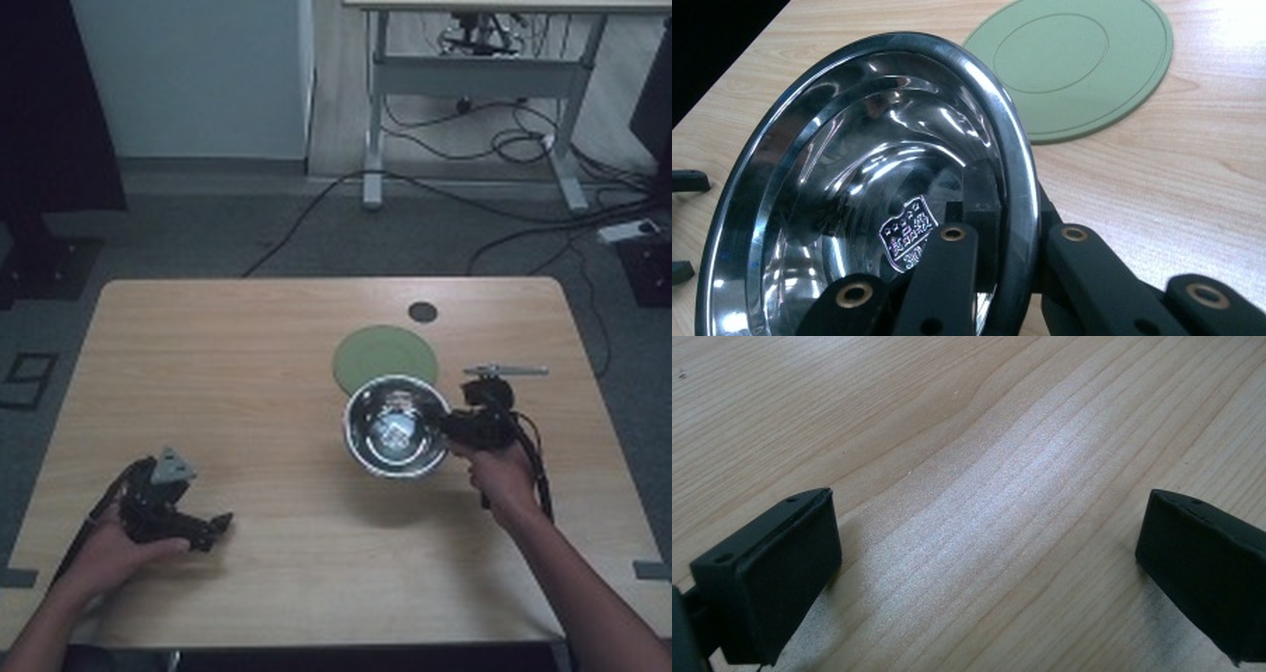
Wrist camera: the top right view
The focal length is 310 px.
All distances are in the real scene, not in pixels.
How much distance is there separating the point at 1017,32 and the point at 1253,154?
17.9 cm

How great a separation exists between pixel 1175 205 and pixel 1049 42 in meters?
0.147

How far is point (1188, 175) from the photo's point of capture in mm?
156

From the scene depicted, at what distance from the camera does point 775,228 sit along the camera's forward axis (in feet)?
0.403

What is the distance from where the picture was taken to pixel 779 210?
12.5cm

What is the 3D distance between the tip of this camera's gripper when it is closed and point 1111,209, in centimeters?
8.5

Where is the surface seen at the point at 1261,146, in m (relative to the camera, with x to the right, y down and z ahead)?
(0.146, -0.011, 0.151)

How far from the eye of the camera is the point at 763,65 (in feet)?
1.373

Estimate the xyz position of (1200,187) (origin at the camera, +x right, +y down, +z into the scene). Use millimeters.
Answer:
(116, 10, 151)

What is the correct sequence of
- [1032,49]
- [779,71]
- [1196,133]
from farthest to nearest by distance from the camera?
1. [779,71]
2. [1032,49]
3. [1196,133]

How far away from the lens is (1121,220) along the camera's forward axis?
6.19 inches

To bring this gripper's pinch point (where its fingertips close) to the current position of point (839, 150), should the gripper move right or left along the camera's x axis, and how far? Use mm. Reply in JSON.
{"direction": "left", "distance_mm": 66}

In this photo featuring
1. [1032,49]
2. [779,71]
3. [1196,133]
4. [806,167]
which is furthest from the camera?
[779,71]

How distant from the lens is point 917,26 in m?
0.322

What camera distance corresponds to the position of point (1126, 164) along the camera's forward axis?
0.170 metres

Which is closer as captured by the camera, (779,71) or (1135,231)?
(1135,231)

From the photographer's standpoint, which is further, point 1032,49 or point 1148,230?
point 1032,49

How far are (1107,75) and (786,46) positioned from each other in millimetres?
424

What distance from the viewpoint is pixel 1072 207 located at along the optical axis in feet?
0.556

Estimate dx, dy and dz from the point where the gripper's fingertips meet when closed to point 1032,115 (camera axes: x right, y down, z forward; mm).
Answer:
(34, -42, 93)

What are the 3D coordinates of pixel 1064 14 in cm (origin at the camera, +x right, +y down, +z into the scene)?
(7.7, -12.3, 24.3)

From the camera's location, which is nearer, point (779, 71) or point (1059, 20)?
point (1059, 20)

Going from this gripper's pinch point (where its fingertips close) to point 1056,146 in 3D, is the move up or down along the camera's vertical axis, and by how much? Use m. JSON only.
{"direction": "up", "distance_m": 0.020}

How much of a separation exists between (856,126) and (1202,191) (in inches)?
6.61

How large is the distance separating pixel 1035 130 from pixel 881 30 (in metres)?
0.245

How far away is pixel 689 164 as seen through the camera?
13.98 inches

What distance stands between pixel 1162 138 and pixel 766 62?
0.479 metres
